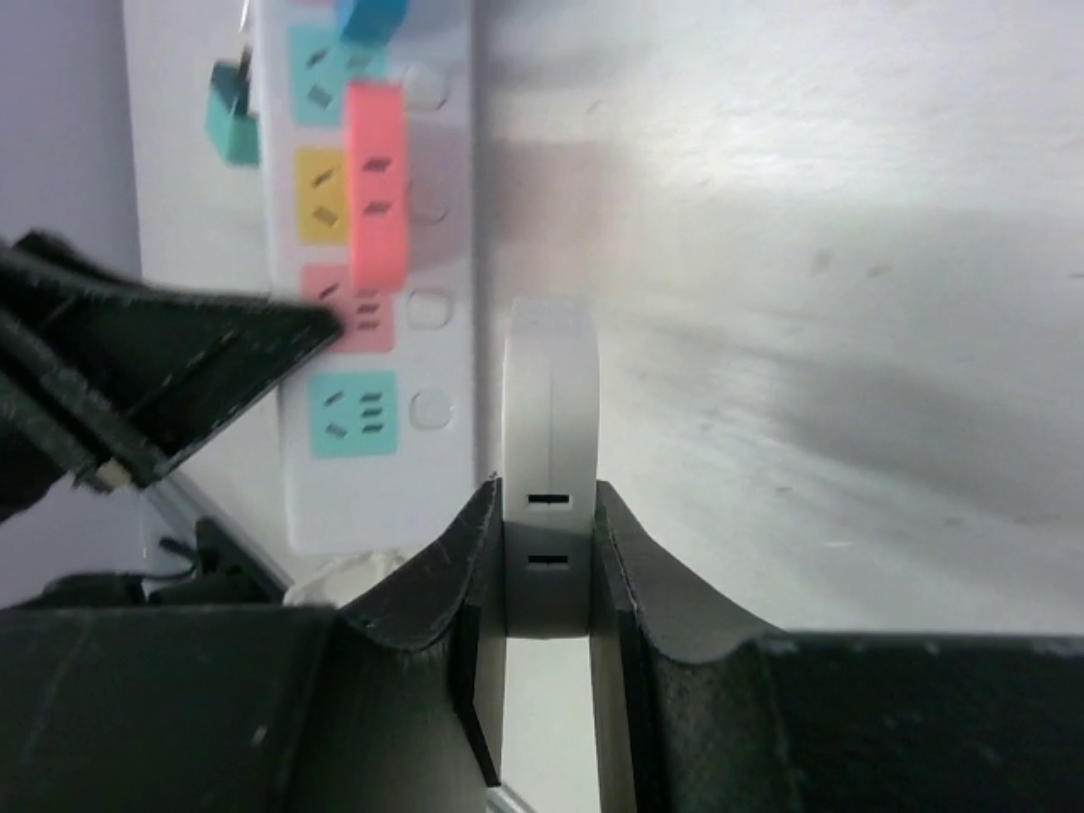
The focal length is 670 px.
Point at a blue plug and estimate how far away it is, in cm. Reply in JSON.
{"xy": [231, 126], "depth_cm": 37.9}
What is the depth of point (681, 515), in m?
0.230
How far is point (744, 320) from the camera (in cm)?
20.3
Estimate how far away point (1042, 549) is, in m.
0.158
